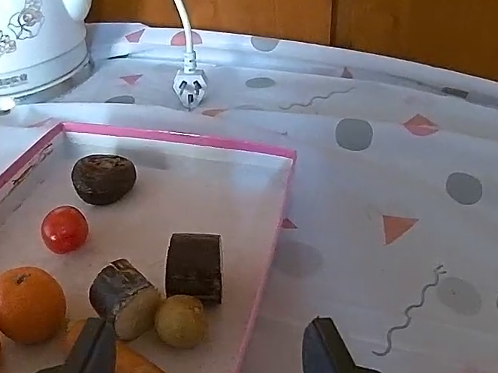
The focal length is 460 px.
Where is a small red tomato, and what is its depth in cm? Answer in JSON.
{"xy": [64, 229], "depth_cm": 26.0}
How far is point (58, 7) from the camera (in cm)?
42.6
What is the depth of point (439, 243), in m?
0.279
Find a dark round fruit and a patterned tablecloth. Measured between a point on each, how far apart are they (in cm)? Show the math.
Dark round fruit: at (104, 178), depth ≈ 29.8 cm
Patterned tablecloth: at (481, 221), depth ≈ 29.1 cm
Gap across the image ≈ 26.7 cm
Depth gap = 29.8 - 29.1 = 0.7 cm
Straight-line distance = √(gap across the image² + depth gap²) = √(26.7² + 0.7²) = 26.7 cm
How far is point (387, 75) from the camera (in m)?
0.457
